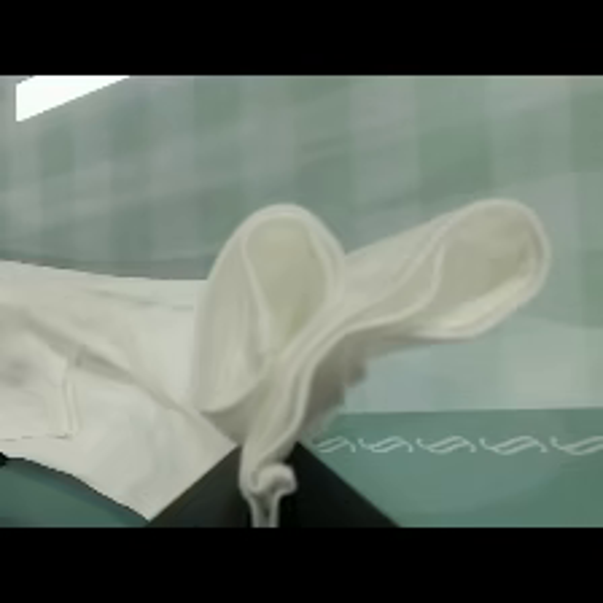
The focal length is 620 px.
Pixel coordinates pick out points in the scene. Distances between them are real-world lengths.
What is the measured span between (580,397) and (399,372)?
0.297 ft

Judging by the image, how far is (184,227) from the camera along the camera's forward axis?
429mm

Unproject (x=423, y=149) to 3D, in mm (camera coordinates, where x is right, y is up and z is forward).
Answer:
(91, 104, 346)

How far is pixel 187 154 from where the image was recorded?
1.410ft

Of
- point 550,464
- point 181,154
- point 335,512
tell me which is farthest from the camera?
point 181,154

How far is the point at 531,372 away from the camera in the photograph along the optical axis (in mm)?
315

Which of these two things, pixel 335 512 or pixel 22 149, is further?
pixel 22 149

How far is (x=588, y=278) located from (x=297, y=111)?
19.6 centimetres

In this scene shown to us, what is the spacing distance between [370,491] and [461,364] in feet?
0.294

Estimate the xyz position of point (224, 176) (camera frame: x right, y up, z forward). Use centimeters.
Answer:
(-2.5, 10.7, 41.3)

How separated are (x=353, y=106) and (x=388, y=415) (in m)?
0.184

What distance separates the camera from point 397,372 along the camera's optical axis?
0.349m

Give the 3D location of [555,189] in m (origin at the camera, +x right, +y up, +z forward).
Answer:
(0.148, 0.073, 0.311)

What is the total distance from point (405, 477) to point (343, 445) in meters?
0.040

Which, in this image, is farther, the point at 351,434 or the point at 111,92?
the point at 111,92

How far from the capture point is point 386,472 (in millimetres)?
351

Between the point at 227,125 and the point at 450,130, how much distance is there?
150 mm

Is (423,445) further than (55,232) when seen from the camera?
No

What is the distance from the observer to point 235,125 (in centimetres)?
41.0

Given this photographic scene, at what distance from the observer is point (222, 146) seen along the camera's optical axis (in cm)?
41.5

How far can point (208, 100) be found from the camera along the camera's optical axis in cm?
42.2

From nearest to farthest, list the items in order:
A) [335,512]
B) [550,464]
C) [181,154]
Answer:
1. [335,512]
2. [550,464]
3. [181,154]

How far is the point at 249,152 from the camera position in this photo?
40.4 centimetres
